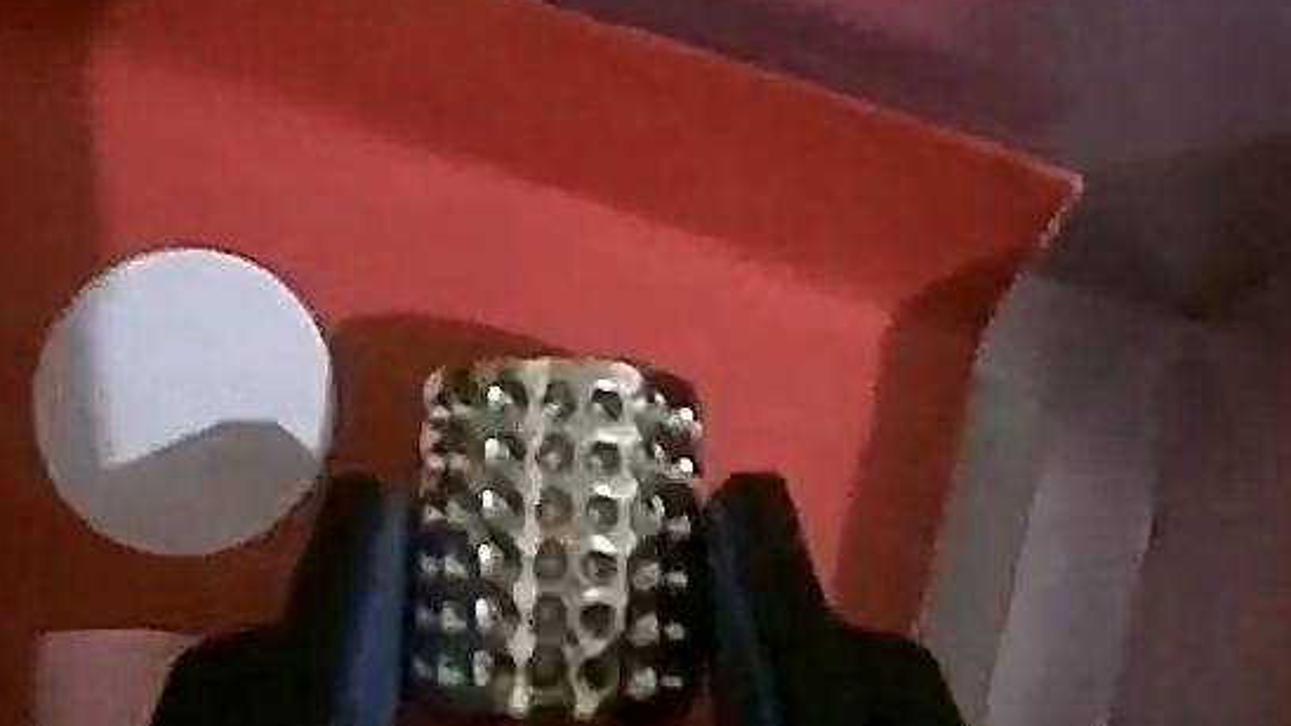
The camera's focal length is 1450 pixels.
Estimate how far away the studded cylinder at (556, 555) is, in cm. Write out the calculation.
True span ≈ 3.1 cm
Endpoints: (548, 725), (567, 356)
Span in pixels = sqrt((567 - 548)^2 + (725 - 356)^2) = 369 px
Distance from the camera = focal length * true span / span in pixels = 1450 * 3.1 / 369 = 12.2 cm
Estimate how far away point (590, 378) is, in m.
0.120
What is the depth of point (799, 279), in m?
0.146
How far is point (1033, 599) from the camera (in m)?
0.142
